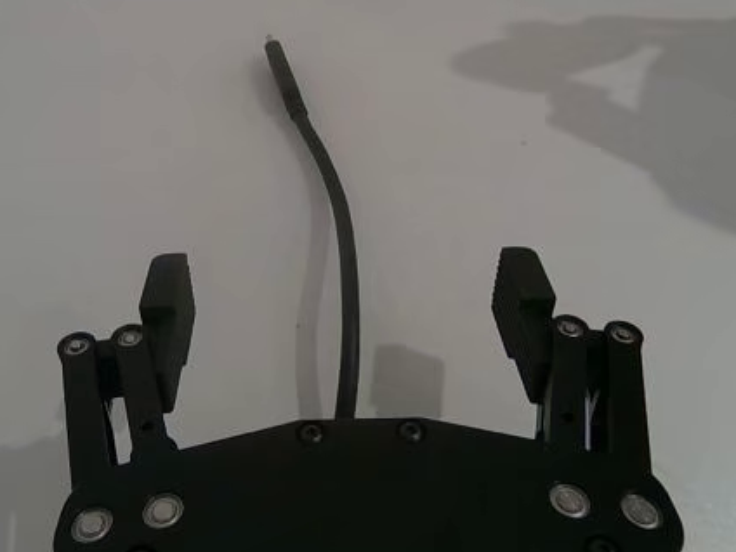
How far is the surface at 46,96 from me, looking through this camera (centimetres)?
Approx. 28.4cm.
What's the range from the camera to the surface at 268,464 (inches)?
Approx. 4.5in.
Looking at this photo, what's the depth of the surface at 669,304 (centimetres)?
Approx. 22.7cm.
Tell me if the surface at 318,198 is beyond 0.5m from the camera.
Nope.
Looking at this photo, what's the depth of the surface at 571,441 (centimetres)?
Approx. 13.7cm.
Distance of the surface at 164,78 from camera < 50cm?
Yep.
